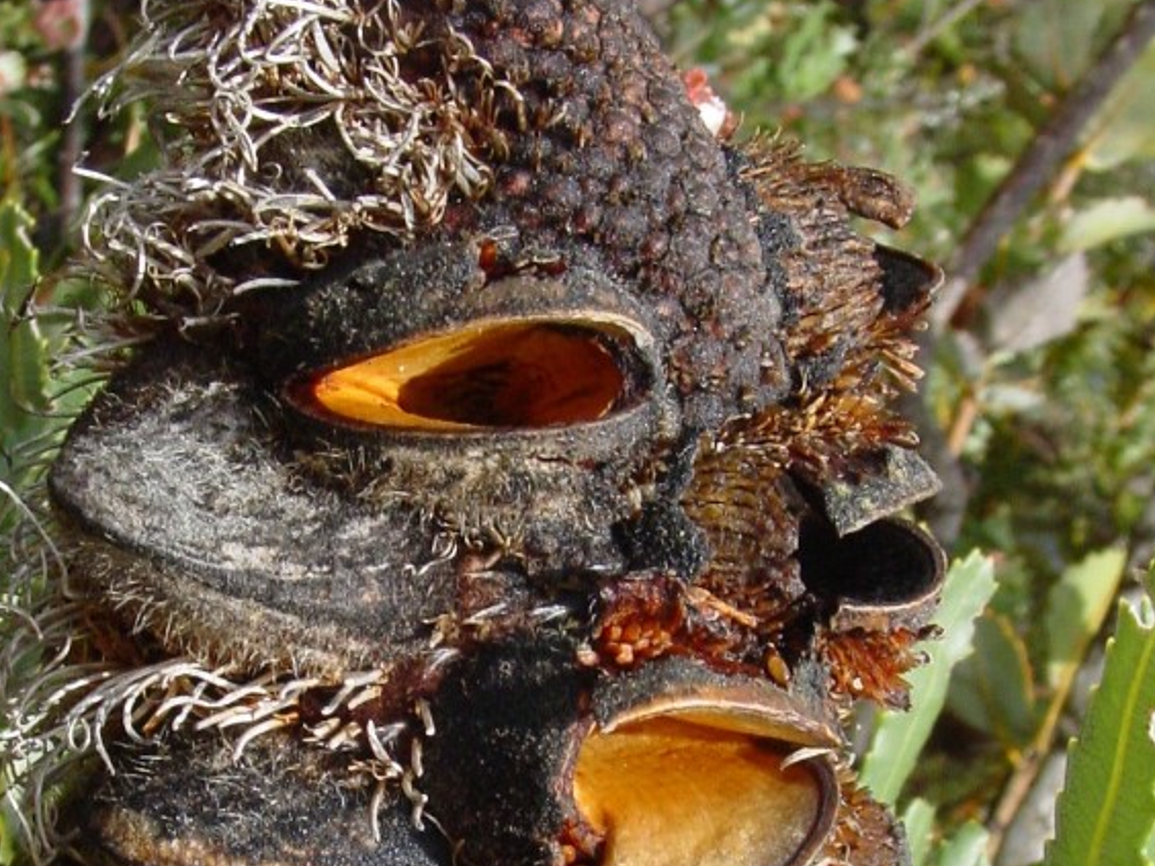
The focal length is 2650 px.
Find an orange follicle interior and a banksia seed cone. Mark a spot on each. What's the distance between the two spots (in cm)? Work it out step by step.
Orange follicle interior: at (480, 379), depth ≈ 18.8 cm
Banksia seed cone: at (457, 707), depth ≈ 18.5 cm
Offset in the image plane ≈ 2.3 cm
Depth offset = 18.8 - 18.5 = 0.3 cm
Straight-line distance = sqrt(offset in the image plane^2 + depth offset^2) = sqrt(2.3^2 + 0.3^2) = 2.3 cm
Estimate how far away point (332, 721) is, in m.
0.186
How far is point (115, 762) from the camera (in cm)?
19.0
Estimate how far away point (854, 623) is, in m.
0.199
